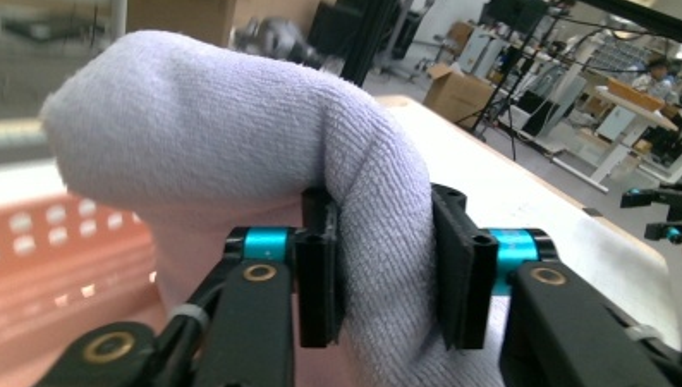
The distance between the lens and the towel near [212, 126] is 9 cm.
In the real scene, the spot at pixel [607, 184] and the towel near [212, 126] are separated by 403 cm, point to point.
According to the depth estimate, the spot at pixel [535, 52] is 349 cm from the camera.
